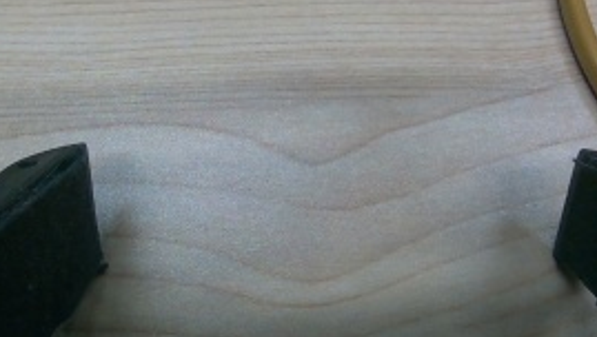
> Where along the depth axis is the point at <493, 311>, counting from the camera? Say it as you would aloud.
thirteen centimetres
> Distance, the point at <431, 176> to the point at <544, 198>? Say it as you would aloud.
three centimetres
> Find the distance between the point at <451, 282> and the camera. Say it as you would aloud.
thirteen centimetres
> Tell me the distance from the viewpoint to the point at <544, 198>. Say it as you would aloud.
fourteen centimetres
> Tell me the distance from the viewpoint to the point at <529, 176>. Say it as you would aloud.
fourteen centimetres
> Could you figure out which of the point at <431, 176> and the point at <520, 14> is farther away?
the point at <520, 14>
